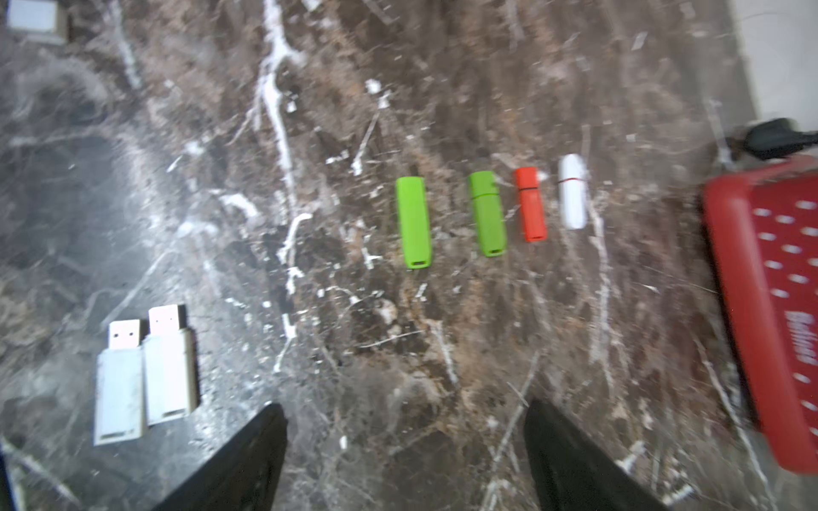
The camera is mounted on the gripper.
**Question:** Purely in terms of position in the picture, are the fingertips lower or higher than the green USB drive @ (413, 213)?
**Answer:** lower

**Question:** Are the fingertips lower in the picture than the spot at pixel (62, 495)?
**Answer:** no

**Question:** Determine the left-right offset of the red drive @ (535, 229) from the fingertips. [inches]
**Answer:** 3.8 inches right

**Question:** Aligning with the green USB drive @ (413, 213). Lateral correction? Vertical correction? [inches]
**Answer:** 0.1 inches right, 1.0 inches up

